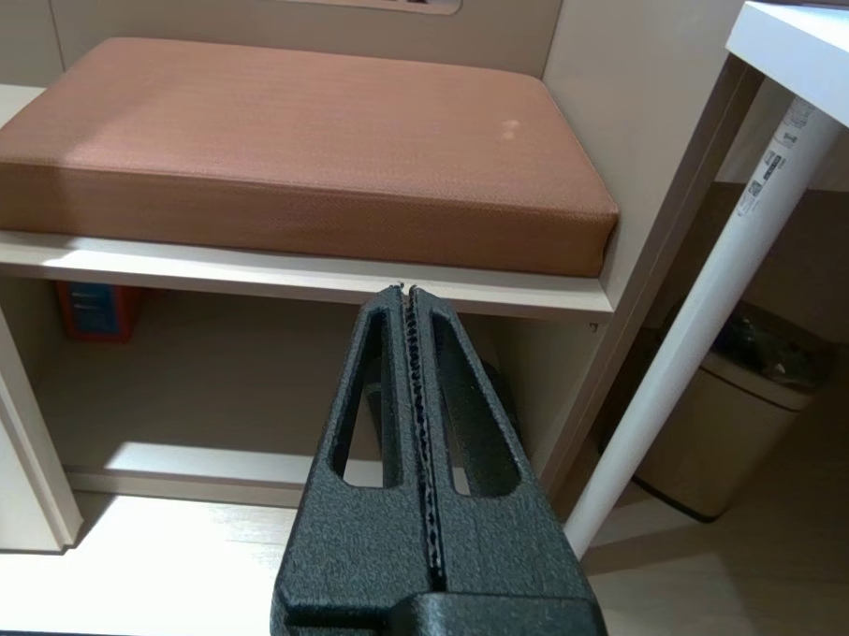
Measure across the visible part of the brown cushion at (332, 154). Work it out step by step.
Actual span: about 67.2 cm
Edges: (3, 128), (597, 176)
Span in pixels = sqrt((597 - 3)^2 + (176 - 128)^2) = 596 px
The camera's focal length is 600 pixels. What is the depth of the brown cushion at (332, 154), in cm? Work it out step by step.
Depth = focal length * actual span / span in pixels = 600 * 67.2 / 596 = 67.7 cm
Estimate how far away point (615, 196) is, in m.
0.661
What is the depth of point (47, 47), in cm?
96.7
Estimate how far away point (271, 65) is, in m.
0.873
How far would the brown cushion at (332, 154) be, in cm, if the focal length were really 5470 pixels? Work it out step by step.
Depth = focal length * actual span / span in pixels = 5470 * 67.2 / 596 = 616.8 cm
